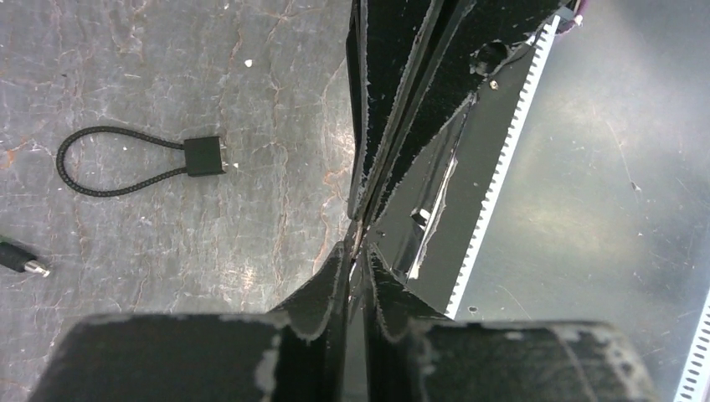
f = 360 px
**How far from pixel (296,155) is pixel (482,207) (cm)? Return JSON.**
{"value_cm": 20.7}

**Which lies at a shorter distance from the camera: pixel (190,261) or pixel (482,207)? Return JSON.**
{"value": "pixel (190,261)"}

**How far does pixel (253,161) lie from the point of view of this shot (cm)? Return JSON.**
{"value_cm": 34.7}

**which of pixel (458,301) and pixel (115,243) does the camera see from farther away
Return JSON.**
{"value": "pixel (458,301)"}

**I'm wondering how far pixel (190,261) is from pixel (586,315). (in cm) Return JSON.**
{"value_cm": 44.8}

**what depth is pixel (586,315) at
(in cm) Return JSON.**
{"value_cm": 43.2}

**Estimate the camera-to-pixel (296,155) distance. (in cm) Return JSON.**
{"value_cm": 35.6}

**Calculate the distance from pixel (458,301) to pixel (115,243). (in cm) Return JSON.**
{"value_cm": 34.2}

